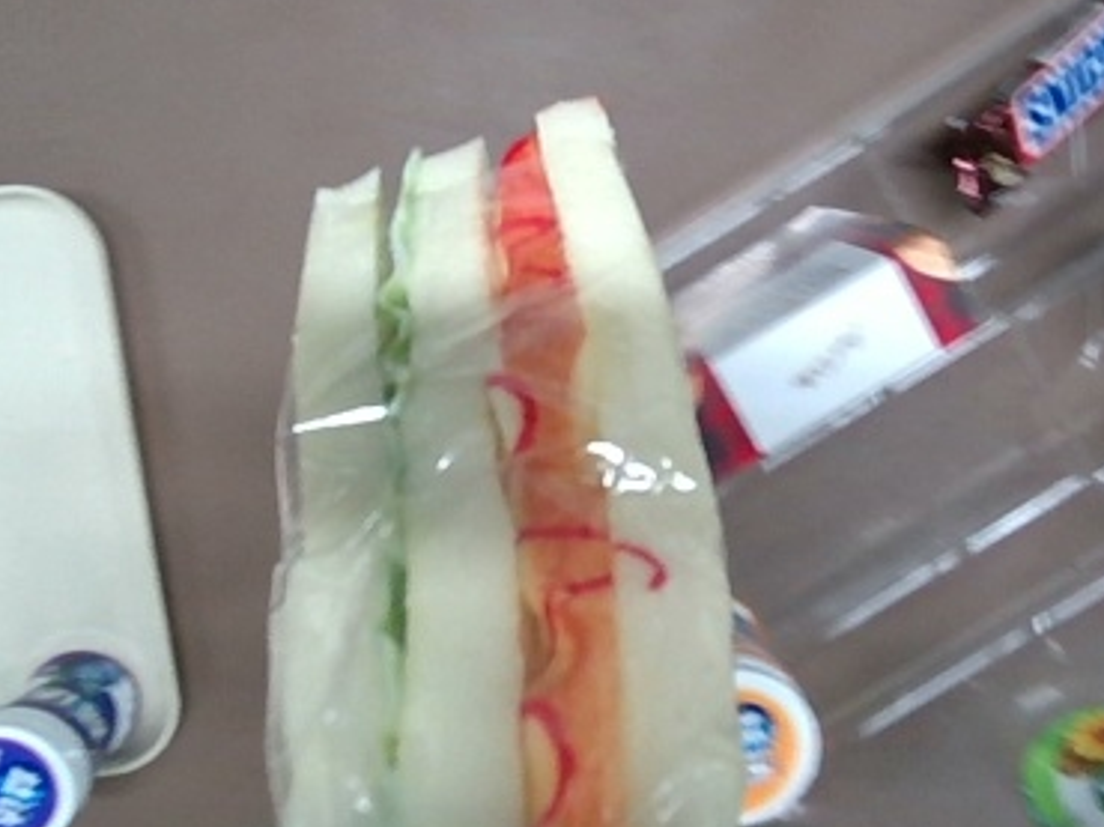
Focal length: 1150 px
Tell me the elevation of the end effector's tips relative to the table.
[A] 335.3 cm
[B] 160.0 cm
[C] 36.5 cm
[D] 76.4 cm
C
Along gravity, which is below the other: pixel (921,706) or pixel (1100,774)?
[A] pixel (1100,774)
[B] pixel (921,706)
B
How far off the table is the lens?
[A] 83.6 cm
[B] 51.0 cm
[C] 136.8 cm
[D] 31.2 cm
B
